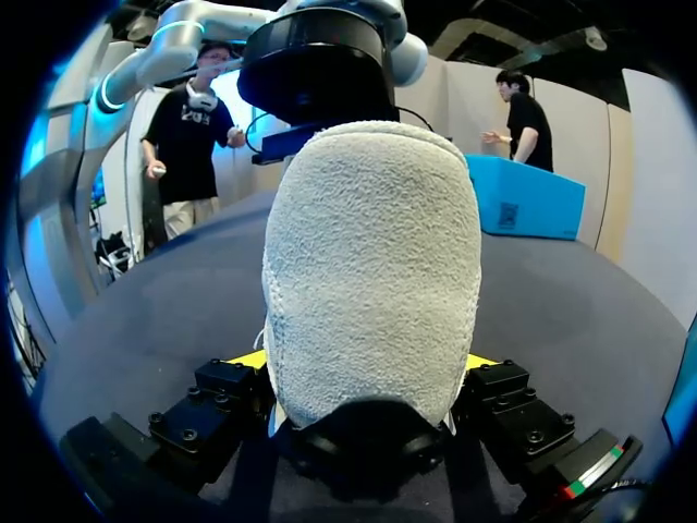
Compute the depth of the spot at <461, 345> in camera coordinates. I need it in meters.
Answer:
0.059 meters
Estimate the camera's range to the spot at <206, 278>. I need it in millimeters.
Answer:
225 millimeters
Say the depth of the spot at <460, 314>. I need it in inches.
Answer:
2.3 inches
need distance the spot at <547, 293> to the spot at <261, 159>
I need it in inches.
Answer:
11.9 inches
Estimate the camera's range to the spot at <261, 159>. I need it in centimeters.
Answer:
13.2 centimeters
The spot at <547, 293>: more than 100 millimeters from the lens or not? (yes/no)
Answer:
yes
